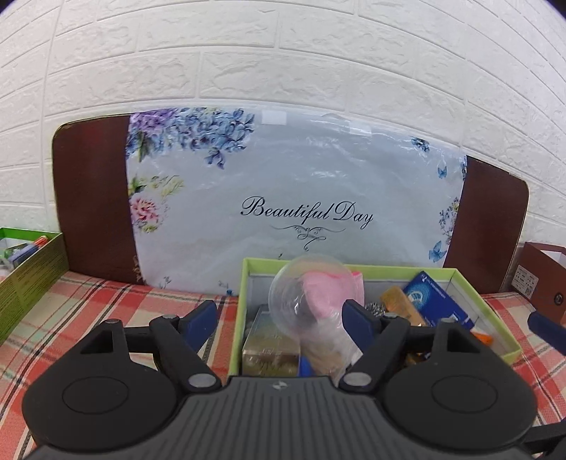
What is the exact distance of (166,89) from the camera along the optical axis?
0.284m

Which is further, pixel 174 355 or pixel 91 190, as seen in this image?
pixel 91 190

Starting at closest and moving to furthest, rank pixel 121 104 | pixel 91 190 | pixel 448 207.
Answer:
pixel 121 104 → pixel 91 190 → pixel 448 207

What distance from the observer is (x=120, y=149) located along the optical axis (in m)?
0.290

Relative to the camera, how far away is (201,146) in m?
0.295

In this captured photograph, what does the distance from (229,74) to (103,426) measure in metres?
0.353

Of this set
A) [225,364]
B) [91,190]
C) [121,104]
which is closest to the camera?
[225,364]

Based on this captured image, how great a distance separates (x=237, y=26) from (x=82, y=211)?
348 mm

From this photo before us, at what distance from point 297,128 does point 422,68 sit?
0.716ft

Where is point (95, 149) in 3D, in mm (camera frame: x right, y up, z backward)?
(-259, 127, -289)

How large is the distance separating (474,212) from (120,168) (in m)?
0.541

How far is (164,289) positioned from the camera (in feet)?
1.205

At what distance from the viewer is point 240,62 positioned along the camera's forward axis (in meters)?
0.277

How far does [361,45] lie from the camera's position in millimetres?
269

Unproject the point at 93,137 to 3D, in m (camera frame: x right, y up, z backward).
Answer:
(-0.264, 0.145, -0.283)

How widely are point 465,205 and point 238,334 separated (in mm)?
382

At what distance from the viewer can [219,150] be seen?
298 mm

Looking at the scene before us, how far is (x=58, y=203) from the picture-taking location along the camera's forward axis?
31.9cm

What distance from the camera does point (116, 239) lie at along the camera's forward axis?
33.7cm

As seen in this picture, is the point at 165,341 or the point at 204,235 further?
the point at 204,235

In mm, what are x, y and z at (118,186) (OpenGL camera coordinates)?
(-220, 73, -307)

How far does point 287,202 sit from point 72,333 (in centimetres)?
32.7

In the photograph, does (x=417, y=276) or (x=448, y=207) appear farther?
(x=448, y=207)
